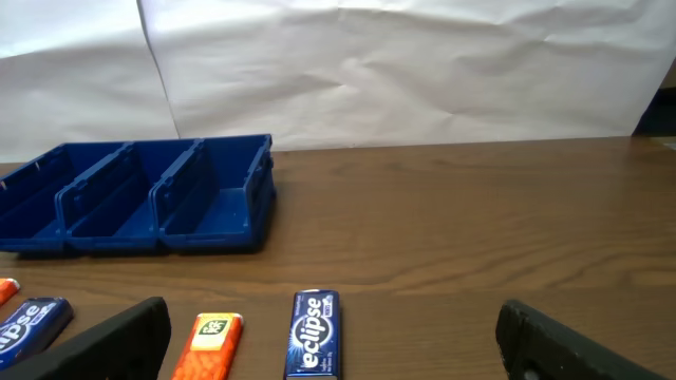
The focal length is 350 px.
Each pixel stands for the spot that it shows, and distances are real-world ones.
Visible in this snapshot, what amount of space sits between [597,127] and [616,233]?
0.297m

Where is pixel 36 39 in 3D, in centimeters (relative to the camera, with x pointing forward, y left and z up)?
(52.6, 45.9, 23.6)

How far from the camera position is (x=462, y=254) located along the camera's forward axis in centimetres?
36.3

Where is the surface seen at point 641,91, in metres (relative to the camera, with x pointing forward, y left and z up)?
(0.556, -0.494, 0.165)

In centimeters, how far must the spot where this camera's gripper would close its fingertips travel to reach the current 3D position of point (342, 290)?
23.6

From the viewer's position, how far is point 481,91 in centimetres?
55.0

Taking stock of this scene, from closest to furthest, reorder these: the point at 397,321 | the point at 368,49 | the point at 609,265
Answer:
the point at 397,321
the point at 609,265
the point at 368,49

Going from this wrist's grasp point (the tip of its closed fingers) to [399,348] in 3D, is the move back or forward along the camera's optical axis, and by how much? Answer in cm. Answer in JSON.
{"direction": "forward", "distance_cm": 17.2}

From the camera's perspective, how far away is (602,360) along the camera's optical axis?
0.209 feet

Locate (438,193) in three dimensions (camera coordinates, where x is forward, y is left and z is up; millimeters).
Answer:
(470, -139, 0)

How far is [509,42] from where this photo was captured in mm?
511

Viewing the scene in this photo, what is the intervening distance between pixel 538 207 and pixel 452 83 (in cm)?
23.1

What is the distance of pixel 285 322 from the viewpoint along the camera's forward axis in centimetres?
30.0

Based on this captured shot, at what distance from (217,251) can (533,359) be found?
0.353 m

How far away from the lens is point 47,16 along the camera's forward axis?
0.507 m

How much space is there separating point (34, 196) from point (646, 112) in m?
0.916

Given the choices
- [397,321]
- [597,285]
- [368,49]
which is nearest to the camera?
[397,321]

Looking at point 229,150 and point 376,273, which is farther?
point 229,150

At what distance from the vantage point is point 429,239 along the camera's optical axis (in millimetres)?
388

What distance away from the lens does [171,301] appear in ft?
1.073

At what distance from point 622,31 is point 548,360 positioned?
63.5cm

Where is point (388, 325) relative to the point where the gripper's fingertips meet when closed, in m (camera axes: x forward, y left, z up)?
(0.192, -0.044, -0.081)

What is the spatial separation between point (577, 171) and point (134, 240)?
0.592 metres

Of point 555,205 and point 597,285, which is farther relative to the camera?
point 555,205

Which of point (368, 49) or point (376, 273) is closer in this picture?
point (376, 273)

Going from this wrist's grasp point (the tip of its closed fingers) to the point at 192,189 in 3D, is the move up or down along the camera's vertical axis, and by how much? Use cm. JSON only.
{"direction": "up", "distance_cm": 3.5}

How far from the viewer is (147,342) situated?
0.284 ft
